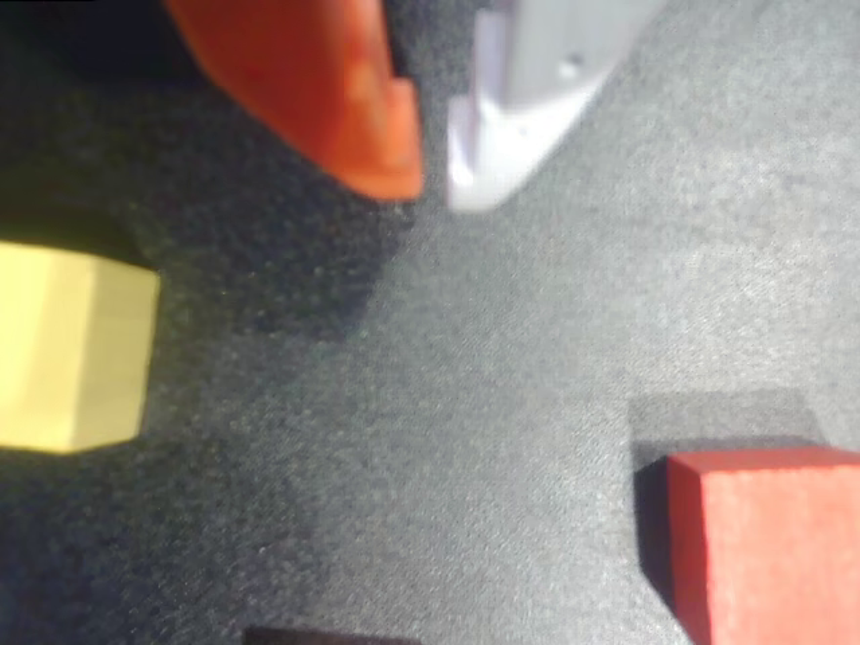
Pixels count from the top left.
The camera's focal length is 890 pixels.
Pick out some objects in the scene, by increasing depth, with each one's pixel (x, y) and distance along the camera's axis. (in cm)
- red block: [766, 543], 12.8 cm
- yellow block: [77, 331], 13.3 cm

